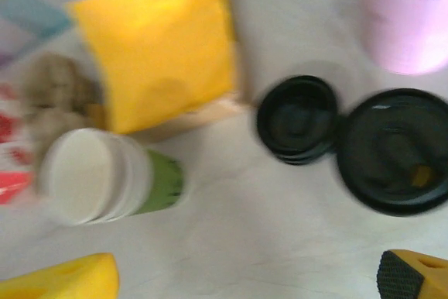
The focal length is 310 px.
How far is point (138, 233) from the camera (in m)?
0.42
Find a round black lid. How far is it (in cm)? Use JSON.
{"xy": [405, 149], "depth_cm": 19.6}
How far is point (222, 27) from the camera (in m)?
0.36
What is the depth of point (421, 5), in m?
0.20
